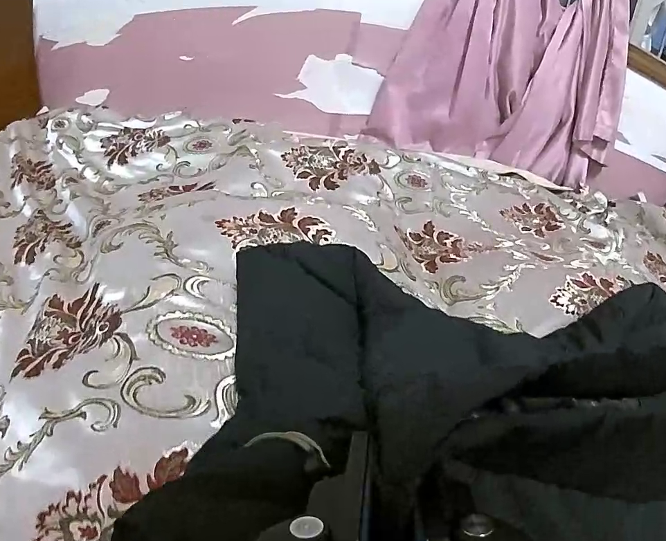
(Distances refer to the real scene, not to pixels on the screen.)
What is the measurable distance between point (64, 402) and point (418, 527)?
12.39 inches

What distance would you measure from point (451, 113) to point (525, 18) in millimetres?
346

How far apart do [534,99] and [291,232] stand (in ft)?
2.753

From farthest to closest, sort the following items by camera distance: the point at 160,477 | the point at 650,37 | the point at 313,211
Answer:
the point at 650,37 > the point at 313,211 > the point at 160,477

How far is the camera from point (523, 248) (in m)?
0.703

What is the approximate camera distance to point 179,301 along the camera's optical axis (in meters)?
0.389

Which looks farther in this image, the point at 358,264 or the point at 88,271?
the point at 88,271

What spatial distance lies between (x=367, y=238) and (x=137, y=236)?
304 millimetres

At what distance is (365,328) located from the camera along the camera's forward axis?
0.357m

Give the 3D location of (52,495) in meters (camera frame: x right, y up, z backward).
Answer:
(-0.188, -0.133, -0.203)

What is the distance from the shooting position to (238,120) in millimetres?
948

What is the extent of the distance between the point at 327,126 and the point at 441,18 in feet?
1.413

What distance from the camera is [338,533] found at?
7.2 centimetres

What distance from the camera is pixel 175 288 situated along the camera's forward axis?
0.404m

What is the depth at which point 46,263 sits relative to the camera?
52.8 cm

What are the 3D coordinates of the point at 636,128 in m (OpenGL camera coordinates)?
(0.914, 0.490, -1.034)

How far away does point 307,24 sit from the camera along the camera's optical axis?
1002mm

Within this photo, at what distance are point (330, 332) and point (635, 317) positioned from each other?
327 mm

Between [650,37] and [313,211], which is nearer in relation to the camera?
[313,211]

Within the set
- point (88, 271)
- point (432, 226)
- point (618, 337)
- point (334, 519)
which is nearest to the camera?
point (334, 519)

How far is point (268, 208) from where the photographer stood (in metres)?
0.574

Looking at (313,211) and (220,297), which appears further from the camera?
(313,211)

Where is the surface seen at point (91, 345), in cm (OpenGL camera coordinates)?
(-22.9, -6.1, -35.0)
